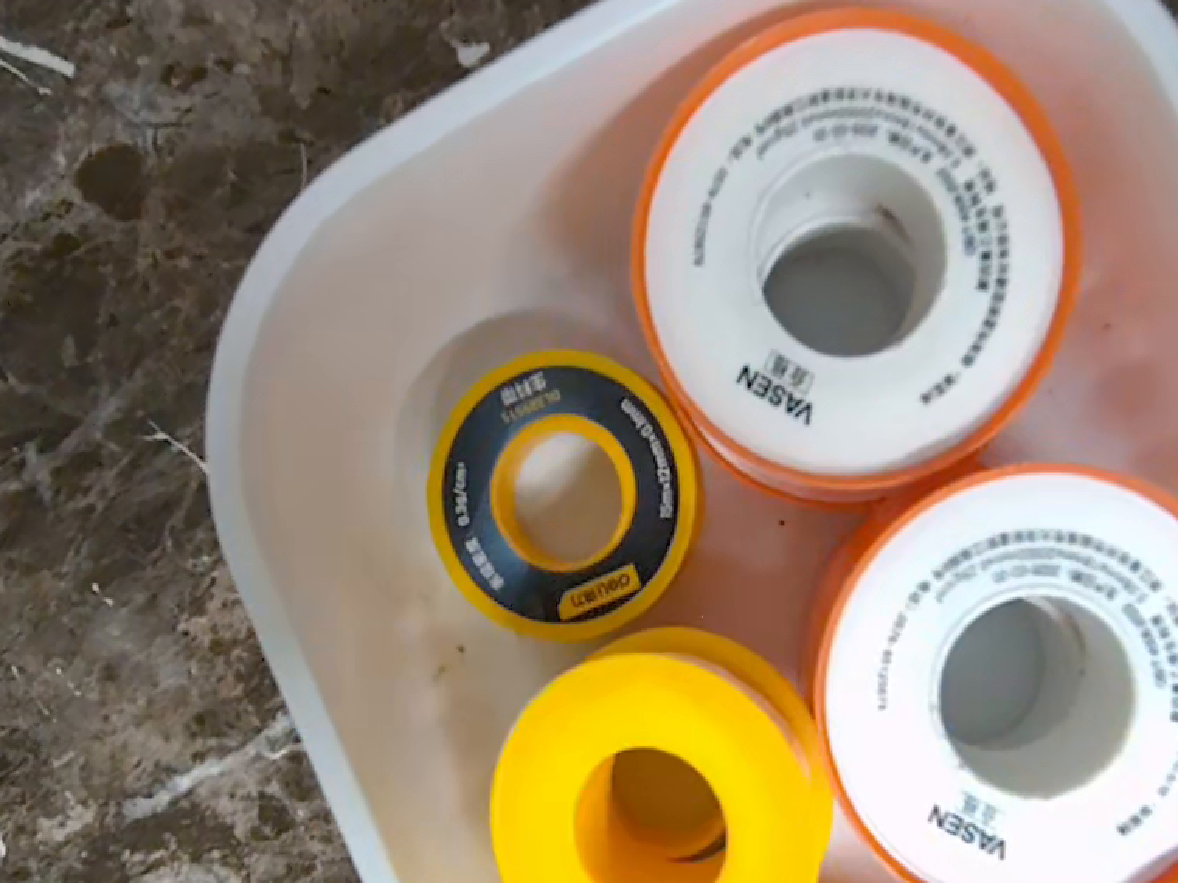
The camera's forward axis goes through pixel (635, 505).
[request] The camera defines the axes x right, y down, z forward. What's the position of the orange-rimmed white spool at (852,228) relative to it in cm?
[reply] (4.1, -4.9, 19.1)
